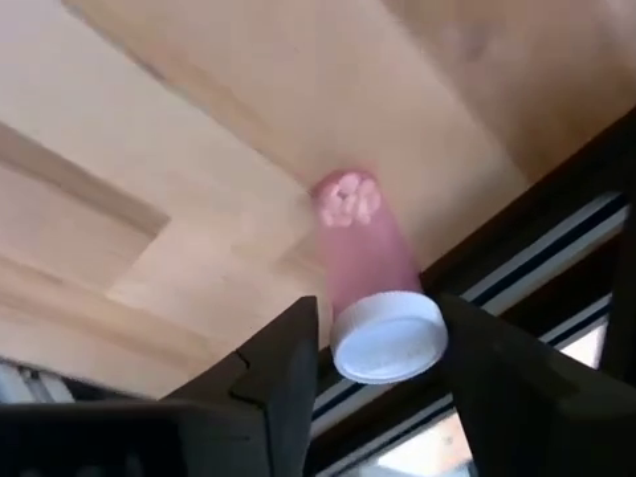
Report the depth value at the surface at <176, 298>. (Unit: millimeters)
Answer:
About 163 mm.
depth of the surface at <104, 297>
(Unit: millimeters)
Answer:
About 157 mm.
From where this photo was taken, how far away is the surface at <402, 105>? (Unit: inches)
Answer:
About 5 in.
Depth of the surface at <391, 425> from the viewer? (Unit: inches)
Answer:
About 8 in.
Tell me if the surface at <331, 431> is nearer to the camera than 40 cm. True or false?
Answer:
True.
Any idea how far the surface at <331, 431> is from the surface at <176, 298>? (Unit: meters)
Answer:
About 0.13 m.
